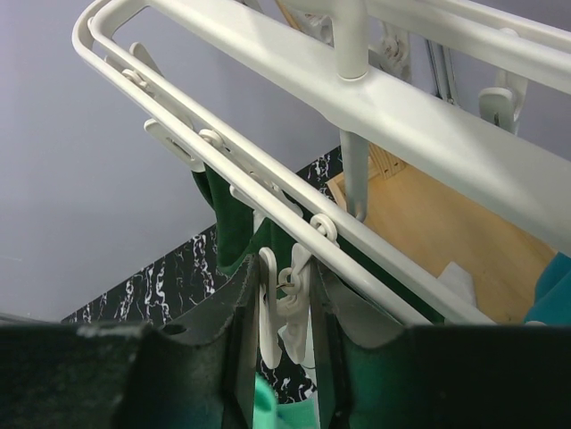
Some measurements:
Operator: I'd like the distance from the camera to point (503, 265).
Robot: Approximately 50.8 cm
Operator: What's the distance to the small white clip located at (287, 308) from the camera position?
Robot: Approximately 14.3 cm
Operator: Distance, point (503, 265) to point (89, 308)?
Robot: Approximately 98.4 cm
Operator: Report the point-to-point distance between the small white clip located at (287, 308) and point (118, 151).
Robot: Approximately 60.7 cm
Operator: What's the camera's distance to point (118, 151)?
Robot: Approximately 63.7 cm
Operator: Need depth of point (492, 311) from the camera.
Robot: Approximately 48.9 cm
